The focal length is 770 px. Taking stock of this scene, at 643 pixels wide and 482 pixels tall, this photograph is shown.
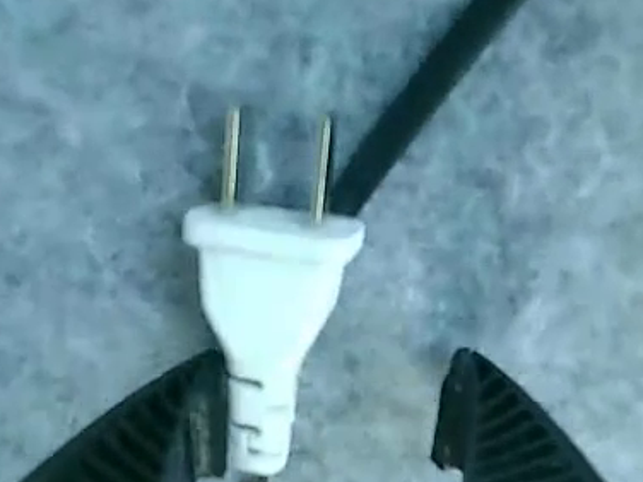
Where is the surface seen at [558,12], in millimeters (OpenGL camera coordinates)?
(32, 31, -107)

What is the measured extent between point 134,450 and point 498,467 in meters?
0.047

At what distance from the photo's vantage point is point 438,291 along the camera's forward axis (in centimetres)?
12.3

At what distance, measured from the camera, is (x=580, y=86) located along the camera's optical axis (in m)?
0.111

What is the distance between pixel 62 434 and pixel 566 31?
0.335 ft

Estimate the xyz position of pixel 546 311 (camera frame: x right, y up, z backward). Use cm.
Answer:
(3.6, -1.1, -12.5)

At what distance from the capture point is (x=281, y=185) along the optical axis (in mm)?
115

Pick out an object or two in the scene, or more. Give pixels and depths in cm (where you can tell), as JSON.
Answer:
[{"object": "black cord", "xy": [477, 17]}, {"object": "loose plug", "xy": [269, 291], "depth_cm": 10.6}]

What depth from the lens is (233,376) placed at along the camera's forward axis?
114 mm

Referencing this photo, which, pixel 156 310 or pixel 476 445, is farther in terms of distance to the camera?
pixel 156 310

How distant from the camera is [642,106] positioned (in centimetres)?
11.3

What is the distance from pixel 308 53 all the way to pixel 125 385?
0.203ft

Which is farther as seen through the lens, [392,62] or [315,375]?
[315,375]

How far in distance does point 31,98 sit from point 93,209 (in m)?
0.018

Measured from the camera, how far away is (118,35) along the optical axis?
0.105 metres

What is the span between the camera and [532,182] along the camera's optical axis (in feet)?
0.382

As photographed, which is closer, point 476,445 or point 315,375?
point 476,445

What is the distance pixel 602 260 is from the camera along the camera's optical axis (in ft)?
0.399
